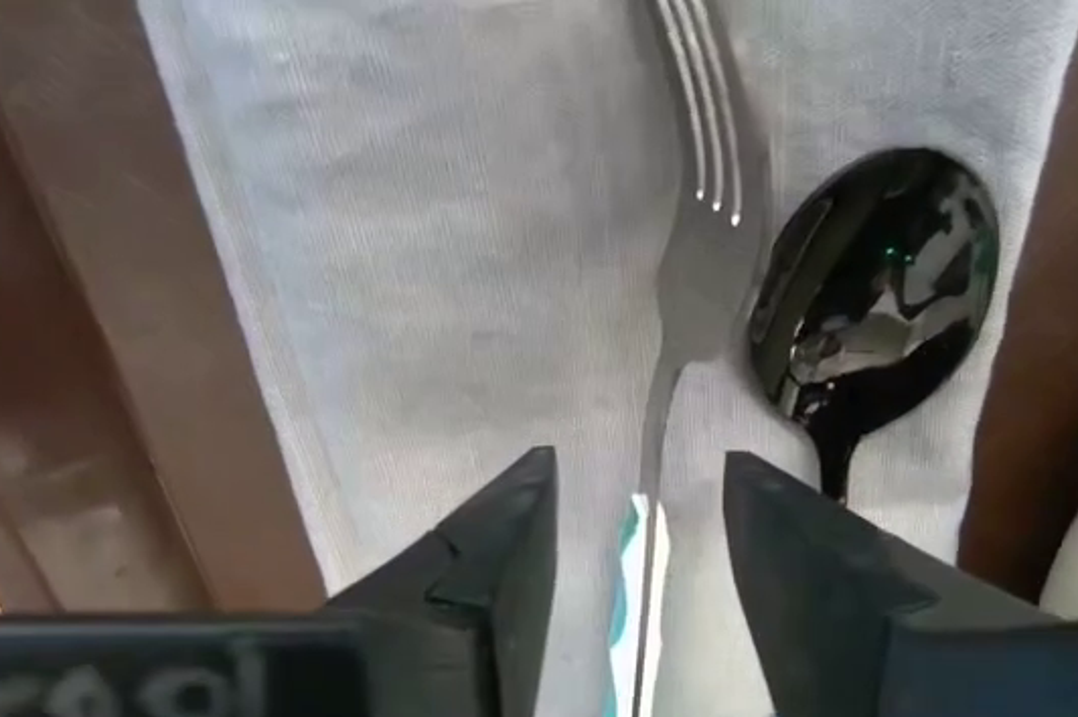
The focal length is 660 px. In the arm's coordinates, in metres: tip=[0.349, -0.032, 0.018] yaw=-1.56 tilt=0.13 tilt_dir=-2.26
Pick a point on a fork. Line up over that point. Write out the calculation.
Fork: at (691, 223)
Where the gripper would land: (642, 458)
Gap right in the picture ≈ 0.005 m
Gap up in the picture ≈ 0.042 m
Picture right, in the arm's axes = (cos(yaw), sin(yaw)) = (cos(-1.56), sin(-1.56)) = (0.011, -1.000)
Picture up, in the arm's axes = (-sin(yaw), cos(yaw)) = (1.000, 0.011)
Move = gap right * picture right + gap up * picture up = 0.005 * (0.011, -1.000) + 0.042 * (1.000, 0.011) = (0.042, -0.005) m
Goal = tip + move = (0.349, -0.032) + (0.042, -0.005) = (0.391, -0.037) m
Length of the move = sqrt(0.042^2 + (-0.005)^2) = 0.042 m
Lined up before moving (within 0.02 m)? 0.042 >= 0.02, so no
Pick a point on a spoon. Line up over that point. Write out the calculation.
Spoon: at (870, 264)
Where the gripper would land: (642, 458)
Gap right in the picture ≈ 0.032 m
Gap up in the picture ≈ 0.037 m
Picture right, in the arm's axes = (cos(yaw), sin(yaw)) = (cos(-1.56), sin(-1.56)) = (0.011, -1.000)
Picture up, in the arm's axes = (-sin(yaw), cos(yaw)) = (1.000, 0.011)
Move = gap right * picture right + gap up * picture up = 0.032 * (0.011, -1.000) + 0.037 * (1.000, 0.011) = (0.037, -0.032) m
Goal = tip + move = (0.349, -0.032) + (0.037, -0.032) = (0.386, -0.064) m
Length of the move = sqrt(0.037^2 + (-0.032)^2) = 0.049 m
Lined up before moving (within 0.02 m)? 0.049 >= 0.02, so no
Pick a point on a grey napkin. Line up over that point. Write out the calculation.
Grey napkin: at (404, 264)
Where the gripper would land: (642, 458)
Gap right in the picture ≈ -0.038 m
Gap up in the picture ≈ 0.036 m
Picture right, in the arm's axes = (cos(yaw), sin(yaw)) = (cos(-1.56), sin(-1.56)) = (0.011, -1.000)
Picture up, in the arm's axes = (-sin(yaw), cos(yaw)) = (1.000, 0.011)
Move = gap right * picture right + gap up * picture up = -0.038 * (0.011, -1.000) + 0.036 * (1.000, 0.011) = (0.036, 0.038) m
Goal = tip + move = (0.349, -0.032) + (0.036, 0.038) = (0.385, 0.006) m
Length of the move = sqrt(0.036^2 + 0.038^2) = 0.052 m
Lined up before moving (within 0.02 m)? 0.052 >= 0.02, so no
